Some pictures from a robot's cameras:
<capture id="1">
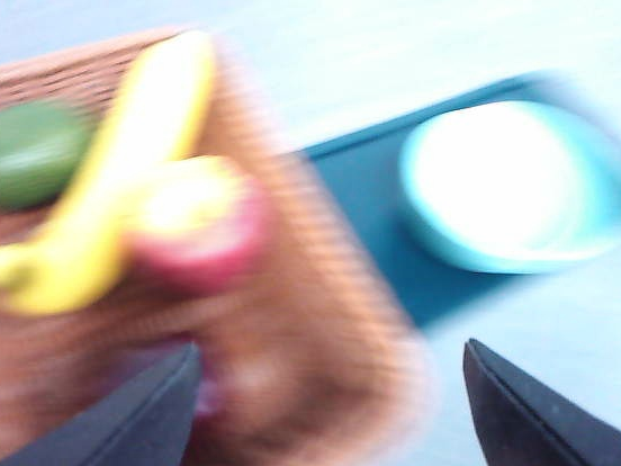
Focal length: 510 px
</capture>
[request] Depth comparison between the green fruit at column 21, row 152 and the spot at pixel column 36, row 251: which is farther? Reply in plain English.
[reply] The green fruit at column 21, row 152 lies farther out.
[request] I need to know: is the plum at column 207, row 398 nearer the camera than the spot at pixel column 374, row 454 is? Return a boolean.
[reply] true
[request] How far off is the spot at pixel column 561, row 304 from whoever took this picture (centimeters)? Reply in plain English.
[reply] 34.5 cm or so.
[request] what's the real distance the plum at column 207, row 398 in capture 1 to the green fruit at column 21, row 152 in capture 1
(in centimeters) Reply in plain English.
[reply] approx 17.5 cm
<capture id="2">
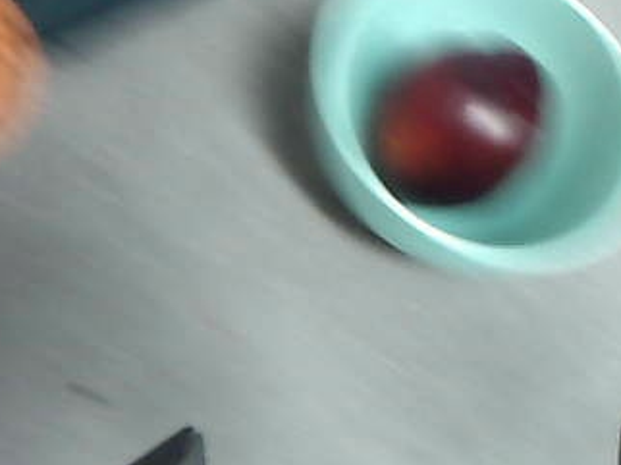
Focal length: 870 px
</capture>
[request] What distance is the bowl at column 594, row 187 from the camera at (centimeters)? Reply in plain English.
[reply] The bowl at column 594, row 187 sits about 31.2 cm away.
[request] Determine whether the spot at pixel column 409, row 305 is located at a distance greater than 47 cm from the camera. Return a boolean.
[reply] false
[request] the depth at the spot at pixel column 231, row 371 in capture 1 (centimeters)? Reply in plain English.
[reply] Maybe 28.9 cm.
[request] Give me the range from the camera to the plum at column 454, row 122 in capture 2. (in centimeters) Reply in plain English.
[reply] About 29.7 cm.
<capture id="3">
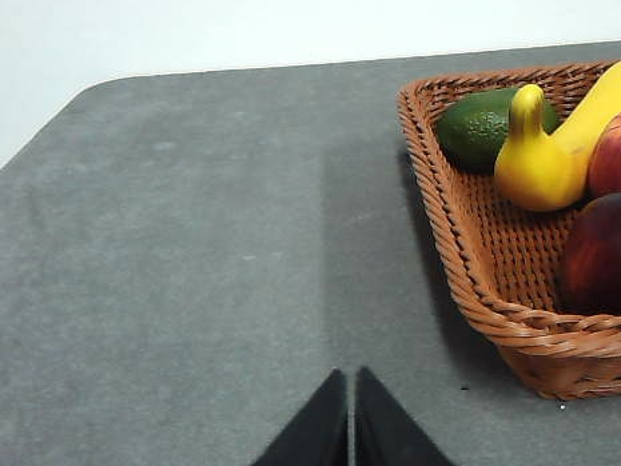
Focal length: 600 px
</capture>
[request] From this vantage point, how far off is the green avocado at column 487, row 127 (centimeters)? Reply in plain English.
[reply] The camera is 39.5 cm from the green avocado at column 487, row 127.
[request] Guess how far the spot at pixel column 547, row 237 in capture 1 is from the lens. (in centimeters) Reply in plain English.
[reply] Around 35.1 cm.
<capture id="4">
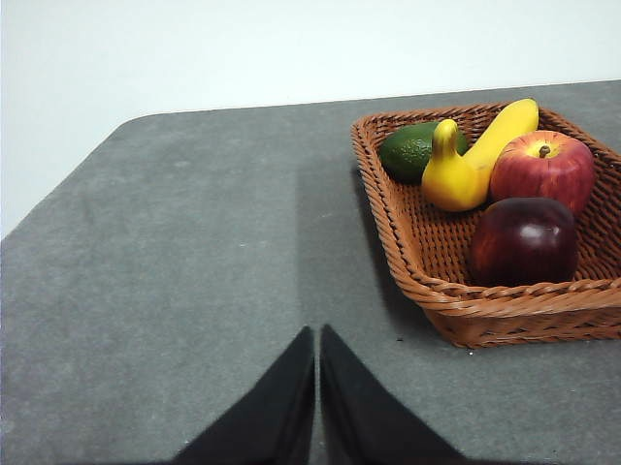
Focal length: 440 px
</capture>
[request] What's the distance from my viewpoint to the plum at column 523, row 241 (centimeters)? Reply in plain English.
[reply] It's roughly 25.2 cm from the lens.
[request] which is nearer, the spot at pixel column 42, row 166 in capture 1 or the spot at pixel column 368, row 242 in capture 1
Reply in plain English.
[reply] Should be the spot at pixel column 42, row 166 in capture 1.
